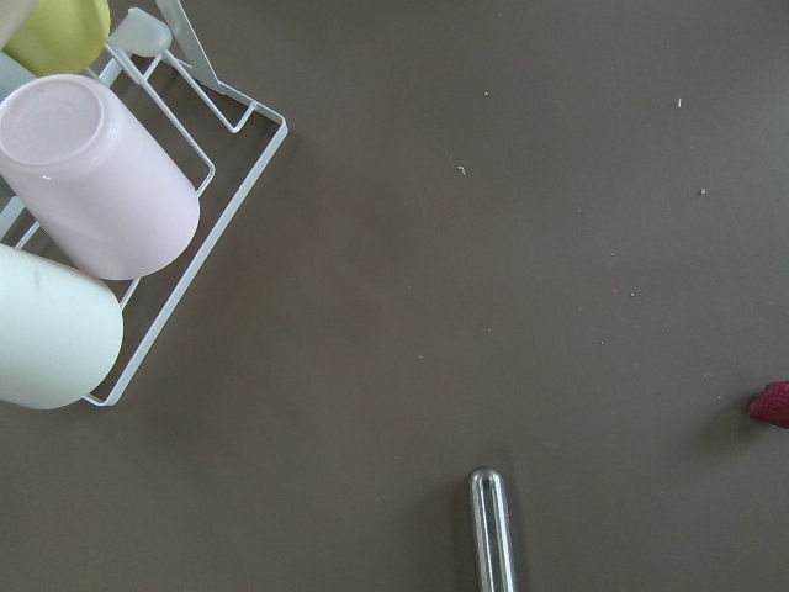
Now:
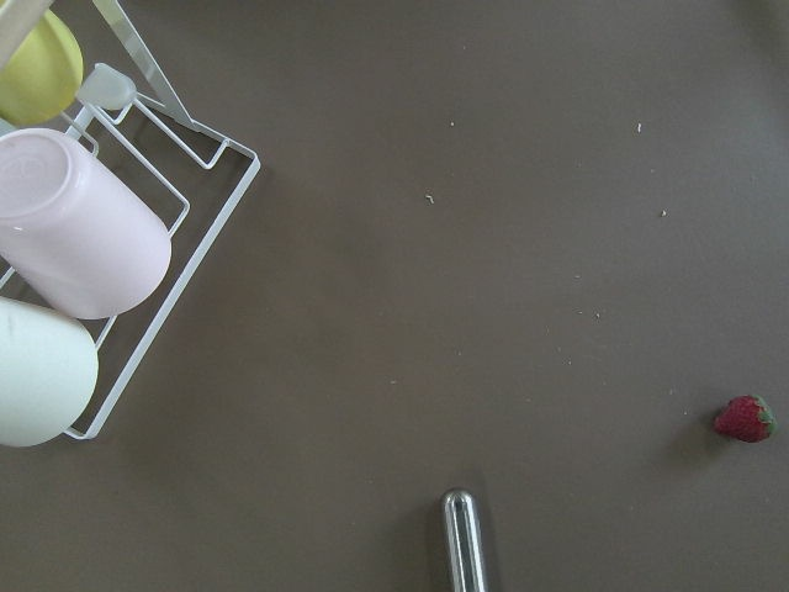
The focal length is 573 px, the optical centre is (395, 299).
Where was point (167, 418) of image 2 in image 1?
[188, 387]
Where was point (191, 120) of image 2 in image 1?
[218, 81]
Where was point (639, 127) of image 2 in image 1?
[679, 102]
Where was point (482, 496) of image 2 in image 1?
[510, 475]
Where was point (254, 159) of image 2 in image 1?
[282, 124]
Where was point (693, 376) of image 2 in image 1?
[729, 360]
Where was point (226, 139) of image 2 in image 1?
[253, 103]
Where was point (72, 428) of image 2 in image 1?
[91, 395]
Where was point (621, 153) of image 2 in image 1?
[661, 128]
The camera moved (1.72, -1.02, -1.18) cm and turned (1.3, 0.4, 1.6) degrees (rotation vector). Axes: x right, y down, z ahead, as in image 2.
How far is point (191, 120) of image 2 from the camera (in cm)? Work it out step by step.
Match in image 1: (218, 81)
Lens distortion: small
Corrected for the turn = (218, 81) rotated by (-1.3, -0.4, -1.6) degrees = (209, 100)
Shift in y = 100 − 120 = -20 px
Pixels from centre = 100 − 299 = -199 px
Depth = (focal length × move down − pixels from centre × move ahead) ÷ shift = (573 × (-1.02) − (-199) × (-1.18)) ÷ (-20) = (-584.46 − 234.82) ÷ (-20) = -819.28 ÷ (-20) = 41.0 cm
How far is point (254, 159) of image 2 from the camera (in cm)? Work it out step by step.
Match in image 1: (282, 124)
Lens distortion: small
Corrected for the turn = (282, 124) rotated by (-1.3, -0.4, -1.6) degrees = (274, 141)
Shift in x = 274 − 254 = 20 px
Pixels from centre = 274 − 395 = -121 px
Depth = (focal length × move right − pixels from centre × move ahead) ÷ shift = (573 × 1.72 − (-121) × (-1.18)) ÷ 20 = (985.56 − 142.78) ÷ 20 = 842.78 ÷ 20 = 42.1 cm
